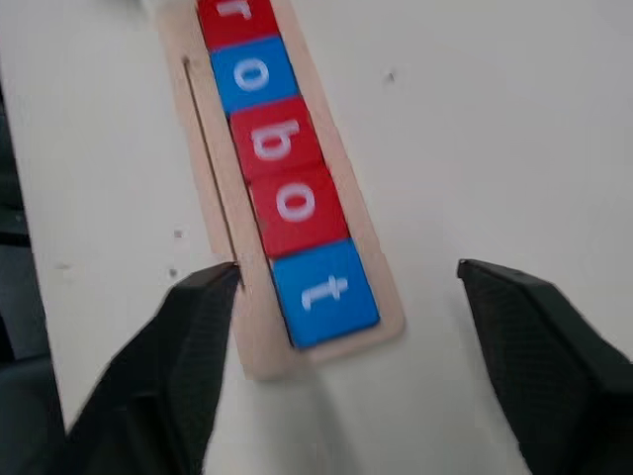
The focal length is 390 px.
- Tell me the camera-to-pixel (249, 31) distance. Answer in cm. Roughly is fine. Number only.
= 17
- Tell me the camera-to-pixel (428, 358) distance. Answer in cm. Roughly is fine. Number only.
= 15
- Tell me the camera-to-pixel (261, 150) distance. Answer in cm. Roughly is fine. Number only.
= 15
